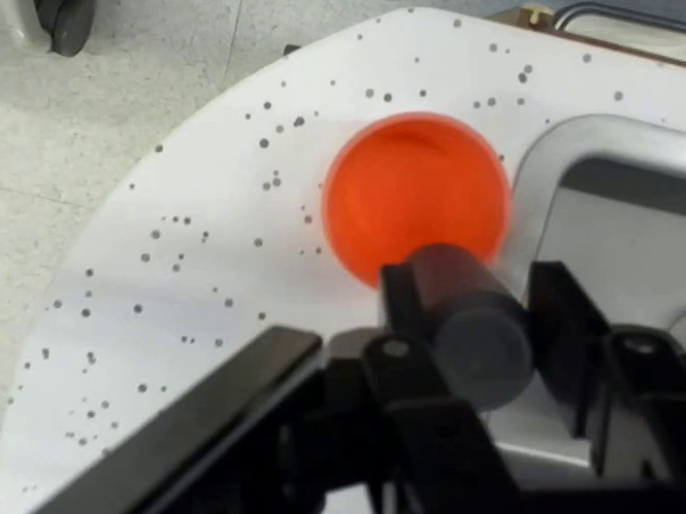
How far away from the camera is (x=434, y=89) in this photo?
25.7 cm

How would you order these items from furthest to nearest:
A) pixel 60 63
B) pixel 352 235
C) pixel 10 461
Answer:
pixel 60 63
pixel 10 461
pixel 352 235

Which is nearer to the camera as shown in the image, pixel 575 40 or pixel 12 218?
pixel 575 40

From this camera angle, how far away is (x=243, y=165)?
0.866 ft

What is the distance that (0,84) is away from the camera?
0.798 meters

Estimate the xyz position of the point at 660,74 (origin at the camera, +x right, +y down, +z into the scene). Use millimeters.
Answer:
(108, -62, 254)

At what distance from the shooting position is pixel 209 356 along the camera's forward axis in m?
0.277

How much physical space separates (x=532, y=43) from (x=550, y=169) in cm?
4.3

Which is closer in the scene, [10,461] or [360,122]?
[360,122]

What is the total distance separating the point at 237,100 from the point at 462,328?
0.137 meters

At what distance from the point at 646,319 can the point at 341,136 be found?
17.6 cm

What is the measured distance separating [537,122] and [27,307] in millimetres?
741

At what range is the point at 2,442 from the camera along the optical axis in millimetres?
285

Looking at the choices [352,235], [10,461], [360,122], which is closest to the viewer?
[352,235]

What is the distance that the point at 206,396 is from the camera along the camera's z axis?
11.3cm

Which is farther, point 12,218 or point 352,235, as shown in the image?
point 12,218

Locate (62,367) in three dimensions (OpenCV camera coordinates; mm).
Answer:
(-102, 40, 279)

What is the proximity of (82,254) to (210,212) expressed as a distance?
4.9 cm

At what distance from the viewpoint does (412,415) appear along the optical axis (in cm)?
10.1

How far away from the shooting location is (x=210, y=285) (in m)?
0.273

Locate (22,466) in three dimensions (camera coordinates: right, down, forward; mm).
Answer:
(-119, 78, 287)

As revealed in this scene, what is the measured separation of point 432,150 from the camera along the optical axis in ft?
0.786

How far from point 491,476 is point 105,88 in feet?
2.581
